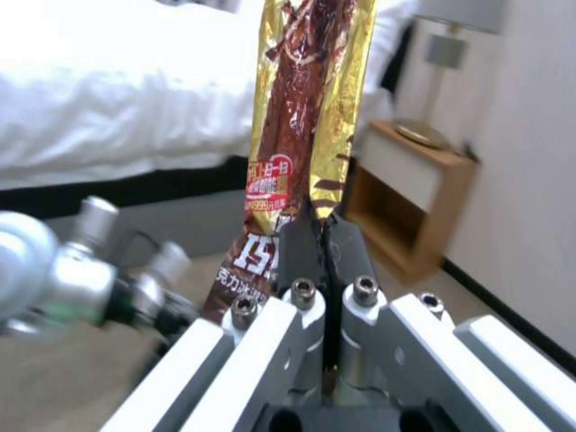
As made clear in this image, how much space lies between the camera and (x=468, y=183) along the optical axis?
1.289m

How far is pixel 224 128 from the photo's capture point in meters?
0.929

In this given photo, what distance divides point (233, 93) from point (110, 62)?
34.1 centimetres

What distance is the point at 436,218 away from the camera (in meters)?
1.232

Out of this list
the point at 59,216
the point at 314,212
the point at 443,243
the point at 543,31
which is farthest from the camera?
the point at 443,243

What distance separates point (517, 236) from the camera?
1201 mm

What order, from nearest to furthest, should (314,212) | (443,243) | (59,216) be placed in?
(314,212) → (59,216) → (443,243)

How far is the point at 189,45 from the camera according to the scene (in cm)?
90.3

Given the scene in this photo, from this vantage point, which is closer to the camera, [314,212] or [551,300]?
[314,212]

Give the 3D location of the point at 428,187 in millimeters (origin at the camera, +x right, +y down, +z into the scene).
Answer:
(549, -88, 1141)

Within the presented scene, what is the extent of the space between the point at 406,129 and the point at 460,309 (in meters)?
0.628

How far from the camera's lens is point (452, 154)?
121.9 centimetres

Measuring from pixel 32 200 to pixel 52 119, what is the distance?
0.648ft

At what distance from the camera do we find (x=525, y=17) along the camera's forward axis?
113.0cm

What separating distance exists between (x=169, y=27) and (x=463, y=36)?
1234 millimetres

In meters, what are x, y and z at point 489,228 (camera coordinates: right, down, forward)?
(0.886, 0.036, 1.277)

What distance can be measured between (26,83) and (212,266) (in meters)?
0.663

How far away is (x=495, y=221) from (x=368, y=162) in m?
0.576

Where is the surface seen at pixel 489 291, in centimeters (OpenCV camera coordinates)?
(89.8, 24.8, 129.5)

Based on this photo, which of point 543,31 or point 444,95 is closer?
point 543,31

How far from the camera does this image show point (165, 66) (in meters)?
0.816

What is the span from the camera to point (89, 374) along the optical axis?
739 millimetres

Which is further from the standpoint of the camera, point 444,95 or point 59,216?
point 444,95
